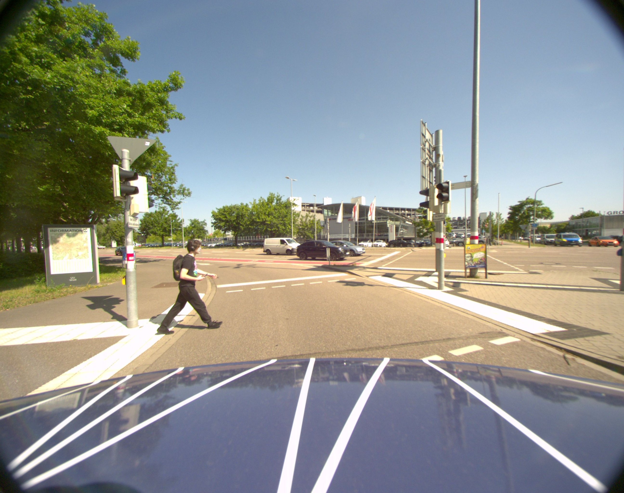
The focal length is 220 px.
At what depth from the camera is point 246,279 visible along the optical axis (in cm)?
1081

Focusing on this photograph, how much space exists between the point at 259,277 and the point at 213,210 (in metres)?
47.4

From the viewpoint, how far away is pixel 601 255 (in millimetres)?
16092

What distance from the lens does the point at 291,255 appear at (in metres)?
23.8

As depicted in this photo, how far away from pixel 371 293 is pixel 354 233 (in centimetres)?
5348

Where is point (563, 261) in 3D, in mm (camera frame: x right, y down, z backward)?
(14888, 755, -13024)

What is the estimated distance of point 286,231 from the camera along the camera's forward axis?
47573 mm

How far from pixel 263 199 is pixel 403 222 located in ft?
122

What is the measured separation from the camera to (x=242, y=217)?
5658 centimetres

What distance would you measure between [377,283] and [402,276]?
194cm

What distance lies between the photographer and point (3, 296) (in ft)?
24.7

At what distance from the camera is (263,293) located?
7.66 metres

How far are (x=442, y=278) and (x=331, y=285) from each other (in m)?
4.72

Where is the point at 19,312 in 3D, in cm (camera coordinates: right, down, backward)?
(-754, 162, -562)

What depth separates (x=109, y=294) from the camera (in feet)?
25.3

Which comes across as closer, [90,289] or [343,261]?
[90,289]

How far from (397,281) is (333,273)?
380 centimetres

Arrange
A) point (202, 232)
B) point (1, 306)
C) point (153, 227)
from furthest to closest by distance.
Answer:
point (153, 227) > point (202, 232) > point (1, 306)

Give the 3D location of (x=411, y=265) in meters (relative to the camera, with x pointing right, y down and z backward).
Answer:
(6.18, 1.02, -13.82)

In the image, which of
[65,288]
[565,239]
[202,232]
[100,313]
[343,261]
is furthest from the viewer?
[202,232]

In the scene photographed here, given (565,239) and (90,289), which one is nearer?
(90,289)

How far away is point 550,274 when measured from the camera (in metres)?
9.06

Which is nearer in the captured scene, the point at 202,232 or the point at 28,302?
the point at 28,302
